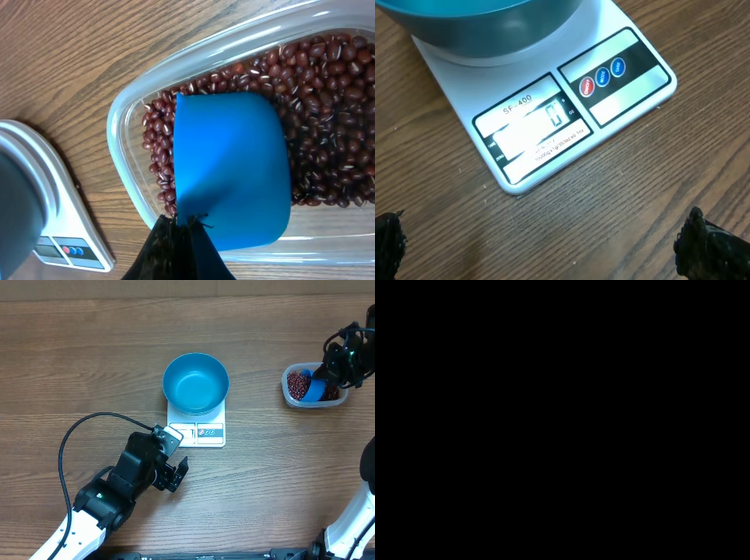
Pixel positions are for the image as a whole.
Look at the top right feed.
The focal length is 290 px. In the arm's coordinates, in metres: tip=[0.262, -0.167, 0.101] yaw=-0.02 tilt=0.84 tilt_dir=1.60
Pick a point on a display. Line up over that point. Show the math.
Display: at (531, 131)
Going straight down, the gripper lands at: (552, 238)
Gap right in the image ≈ -0.015 m
Gap up in the image ≈ 0.070 m
Image right, in the arm's axes = (cos(yaw), sin(yaw)) = (cos(-0.02), sin(-0.02)) = (1.000, -0.020)
Image up, in the arm's axes = (-sin(yaw), cos(yaw)) = (0.020, 1.000)
Move = gap right × image right + gap up × image up = -0.015 × (1.000, -0.020) + 0.070 × (0.020, 1.000) = (-0.014, 0.070) m
New position = tip + move = (0.262, -0.167) + (-0.014, 0.070) = (0.248, -0.097) m
Distance to move = √((-0.014)² + 0.070²) = 0.071 m
Already lined up (within 0.02 m)? 0.071 ≥ 0.02, so no
